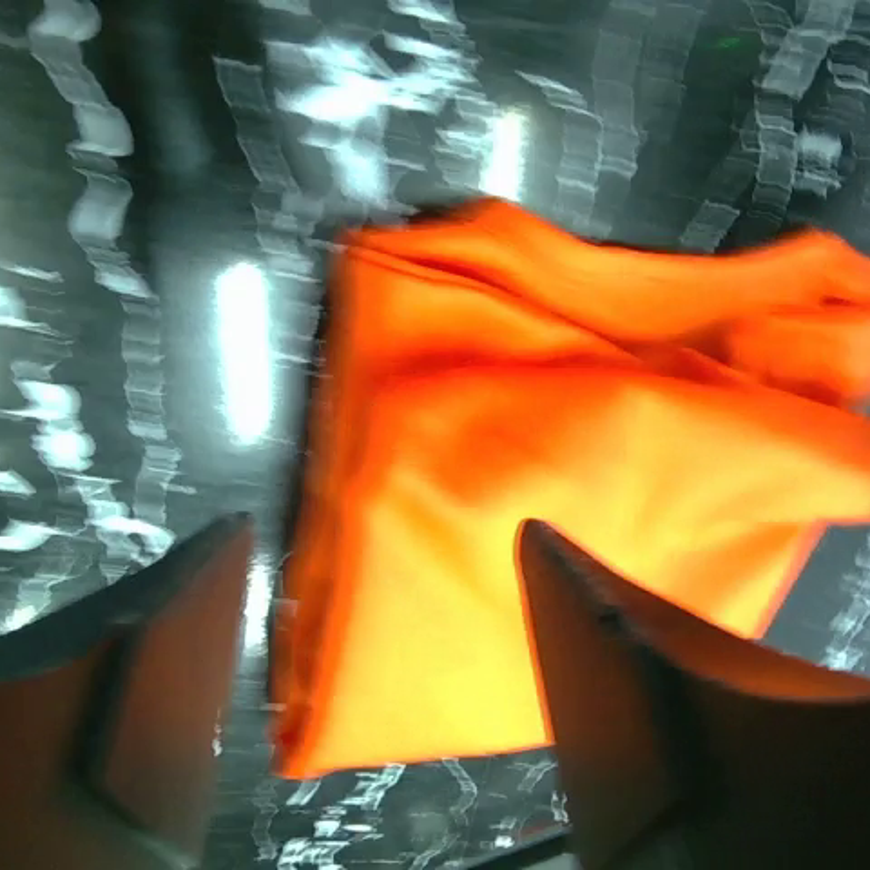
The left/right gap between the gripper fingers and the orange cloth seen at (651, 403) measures 0.08 m right.
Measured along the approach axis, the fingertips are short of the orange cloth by 0.07 m.
